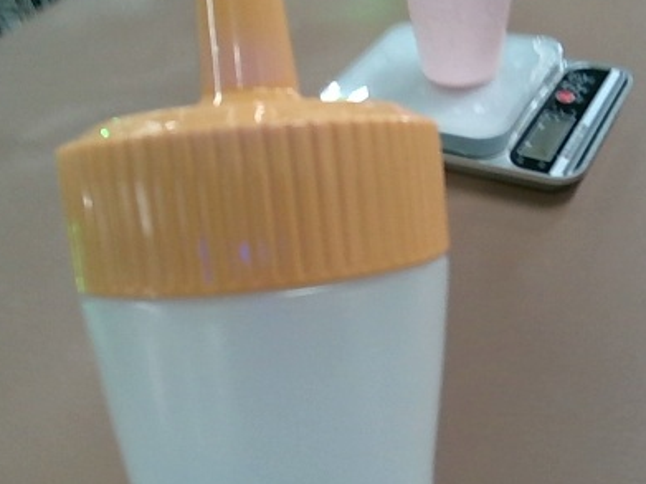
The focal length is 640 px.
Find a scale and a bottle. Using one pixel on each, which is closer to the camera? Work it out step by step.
Scale: at (534, 128), depth ≈ 43.7 cm
Bottle: at (258, 228), depth ≈ 7.1 cm
Compare the depths: 7.1 < 43.7
Closer: bottle
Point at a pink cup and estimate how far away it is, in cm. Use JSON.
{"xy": [463, 38], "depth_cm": 41.8}
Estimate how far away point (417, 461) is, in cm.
9.0
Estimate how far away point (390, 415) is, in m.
0.08
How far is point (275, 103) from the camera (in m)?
0.08
